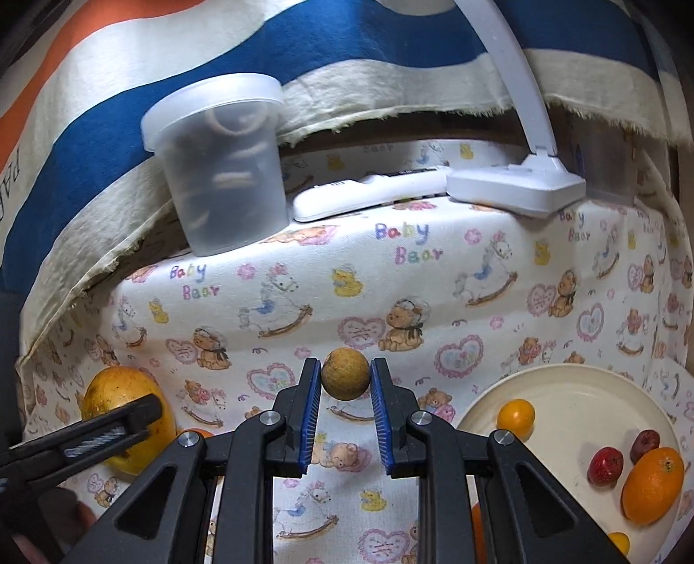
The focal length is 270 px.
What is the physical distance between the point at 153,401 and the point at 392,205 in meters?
0.216

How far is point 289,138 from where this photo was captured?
184 mm

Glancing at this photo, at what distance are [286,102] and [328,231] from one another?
0.364ft

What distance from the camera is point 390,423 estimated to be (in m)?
0.072

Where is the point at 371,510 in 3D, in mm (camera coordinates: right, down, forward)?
(15, 139, 123)

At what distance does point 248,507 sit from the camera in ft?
0.127

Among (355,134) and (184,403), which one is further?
(355,134)

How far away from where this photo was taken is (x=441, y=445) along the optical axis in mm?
60

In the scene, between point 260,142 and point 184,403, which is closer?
point 260,142

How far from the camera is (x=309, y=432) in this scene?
0.072 metres

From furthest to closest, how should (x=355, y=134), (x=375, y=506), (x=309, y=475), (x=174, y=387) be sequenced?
1. (x=355, y=134)
2. (x=174, y=387)
3. (x=309, y=475)
4. (x=375, y=506)

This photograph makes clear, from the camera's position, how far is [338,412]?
18.0 centimetres

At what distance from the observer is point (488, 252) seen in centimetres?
14.7

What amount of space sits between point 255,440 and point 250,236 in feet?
0.422

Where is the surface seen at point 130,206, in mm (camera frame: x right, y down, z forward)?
(-155, -57, 145)

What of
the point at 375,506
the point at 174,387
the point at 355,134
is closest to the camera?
the point at 375,506

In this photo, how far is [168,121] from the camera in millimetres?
114

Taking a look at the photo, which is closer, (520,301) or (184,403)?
(520,301)

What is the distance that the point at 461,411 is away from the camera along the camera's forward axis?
172 millimetres

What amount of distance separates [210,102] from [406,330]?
0.181 meters

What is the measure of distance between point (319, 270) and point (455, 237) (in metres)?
0.079

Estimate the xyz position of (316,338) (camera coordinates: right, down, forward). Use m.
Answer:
(-0.019, 0.035, 0.164)

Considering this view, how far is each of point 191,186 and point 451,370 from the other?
21.1 cm
